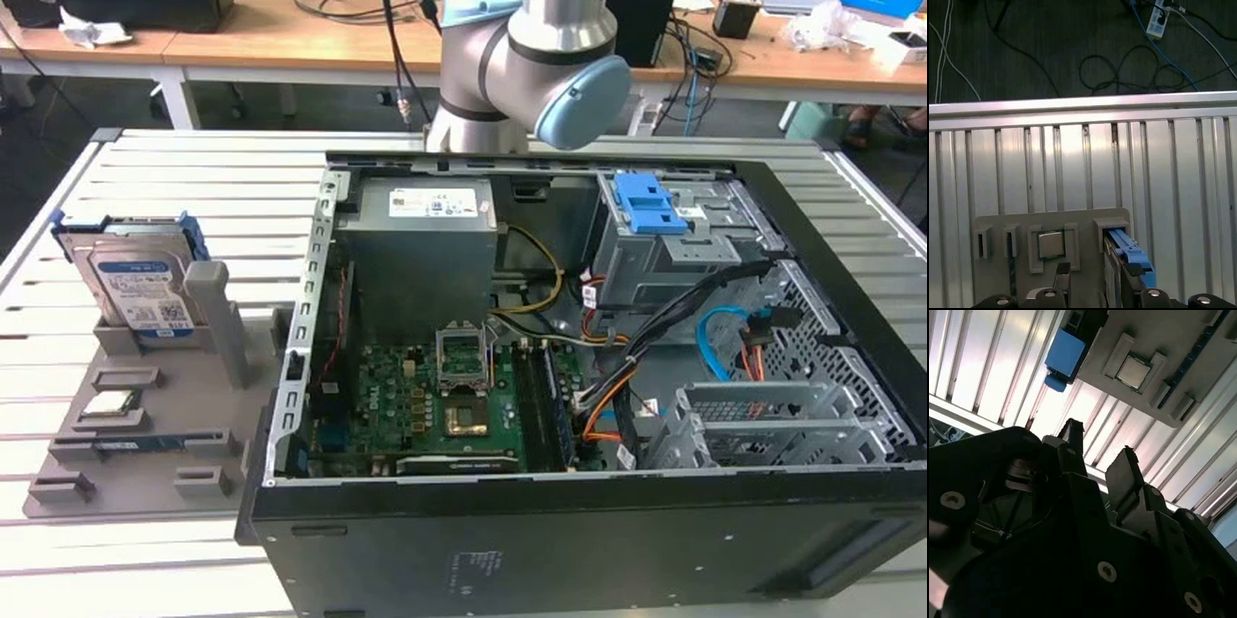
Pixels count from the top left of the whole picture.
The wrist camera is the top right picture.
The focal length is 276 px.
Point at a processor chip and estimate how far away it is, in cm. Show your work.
Pixel: (1048, 244)
Endpoints: (1050, 232), (1051, 258)
Apparent span = sqrt((1051 - 1050)^2 + (258 - 232)^2) = 26 px
True span: about 3.4 cm
Distance from the camera = focal length * true span / apparent span = 276 * 3.4 / 26 = 36.1 cm
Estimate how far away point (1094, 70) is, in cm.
122.4
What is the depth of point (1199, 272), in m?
0.379
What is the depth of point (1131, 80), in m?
1.232
